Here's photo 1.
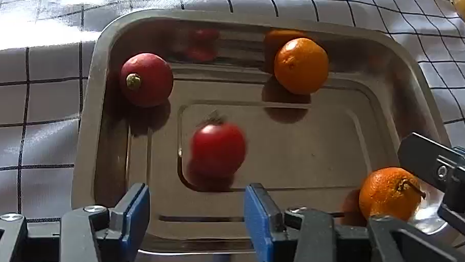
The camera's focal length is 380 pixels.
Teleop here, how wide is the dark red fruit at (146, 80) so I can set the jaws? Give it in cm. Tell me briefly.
Something like 3 centimeters.
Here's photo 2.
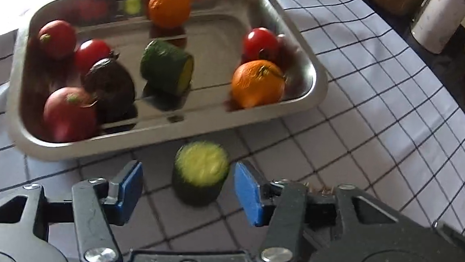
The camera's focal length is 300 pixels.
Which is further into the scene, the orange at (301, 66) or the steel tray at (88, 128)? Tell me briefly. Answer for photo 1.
It would be the orange.
